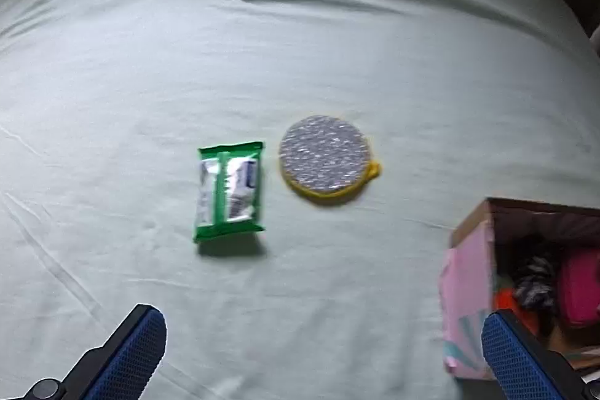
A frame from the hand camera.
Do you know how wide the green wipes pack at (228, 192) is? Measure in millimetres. My estimate is 65 millimetres.
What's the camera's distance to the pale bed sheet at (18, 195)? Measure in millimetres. I'd estimate 359 millimetres.
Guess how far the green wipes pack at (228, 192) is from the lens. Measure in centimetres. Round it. Estimated at 37 centimetres.
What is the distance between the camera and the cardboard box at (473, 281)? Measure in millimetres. Roughly 321 millimetres from the viewpoint.
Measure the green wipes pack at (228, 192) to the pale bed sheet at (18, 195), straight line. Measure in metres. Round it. Straight line: 0.29 metres.
